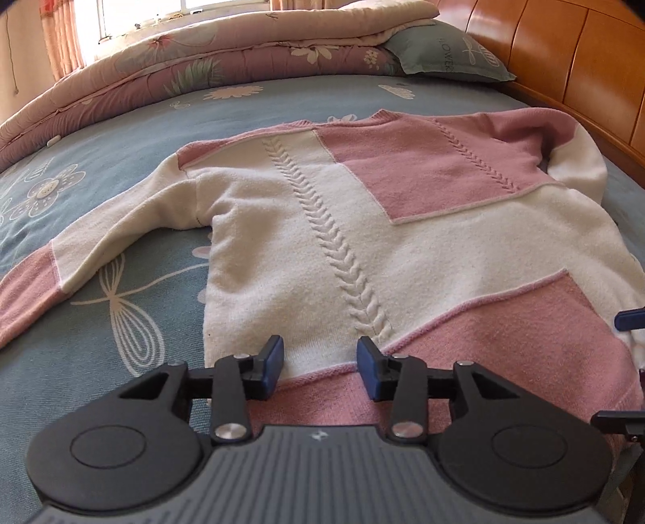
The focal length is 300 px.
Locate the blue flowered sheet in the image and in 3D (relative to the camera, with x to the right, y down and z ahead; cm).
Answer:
[81, 343], at (-17.5, 5.2, 16.5)

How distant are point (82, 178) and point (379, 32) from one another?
0.938m

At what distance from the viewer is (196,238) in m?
0.242

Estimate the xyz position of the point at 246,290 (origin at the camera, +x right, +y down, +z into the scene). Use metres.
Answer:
(-0.048, 0.012, 0.197)

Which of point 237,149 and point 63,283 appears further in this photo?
point 237,149

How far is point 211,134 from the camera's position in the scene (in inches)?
16.22

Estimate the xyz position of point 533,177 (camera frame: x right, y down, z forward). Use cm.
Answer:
(27.4, -12.1, 30.0)

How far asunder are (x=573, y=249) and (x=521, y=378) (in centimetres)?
18.0

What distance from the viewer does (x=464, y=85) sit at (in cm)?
75.1

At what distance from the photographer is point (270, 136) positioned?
13.68 inches

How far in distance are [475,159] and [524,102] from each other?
73.9 cm

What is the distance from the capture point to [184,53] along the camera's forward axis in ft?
2.029

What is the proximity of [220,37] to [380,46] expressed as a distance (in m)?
0.507

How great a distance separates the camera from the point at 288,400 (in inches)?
5.67

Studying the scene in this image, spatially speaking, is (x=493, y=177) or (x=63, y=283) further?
(x=493, y=177)

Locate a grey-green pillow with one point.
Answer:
(444, 53)

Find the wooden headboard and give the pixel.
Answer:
[585,61]

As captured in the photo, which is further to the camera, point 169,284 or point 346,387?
point 169,284

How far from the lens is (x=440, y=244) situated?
22.3 centimetres

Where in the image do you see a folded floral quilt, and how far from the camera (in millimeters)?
(202, 53), 639 millimeters

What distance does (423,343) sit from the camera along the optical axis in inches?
6.37
